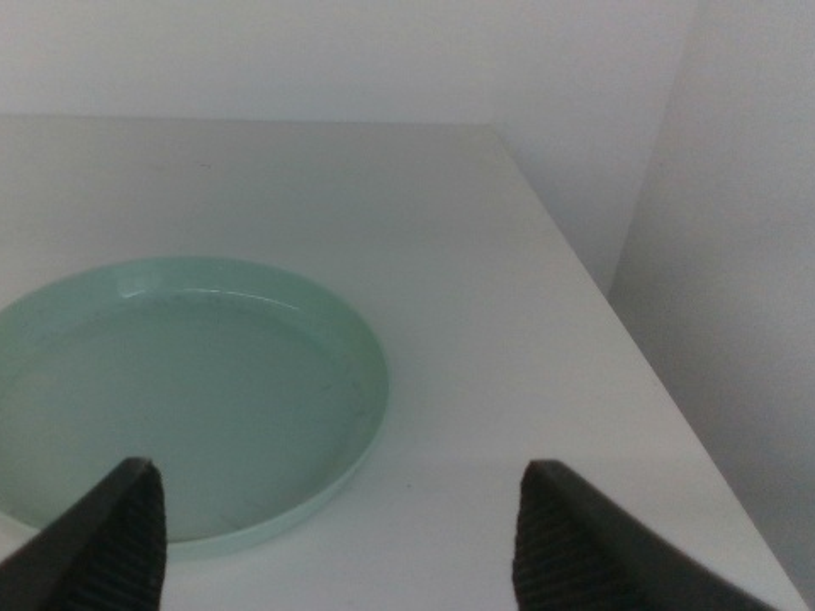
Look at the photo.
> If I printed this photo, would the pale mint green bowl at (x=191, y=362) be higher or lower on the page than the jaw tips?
higher
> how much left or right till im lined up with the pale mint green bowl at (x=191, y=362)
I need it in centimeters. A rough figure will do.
6 cm left
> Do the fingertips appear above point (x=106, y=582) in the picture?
yes
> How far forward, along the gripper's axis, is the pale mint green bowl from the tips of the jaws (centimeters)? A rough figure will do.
23 cm
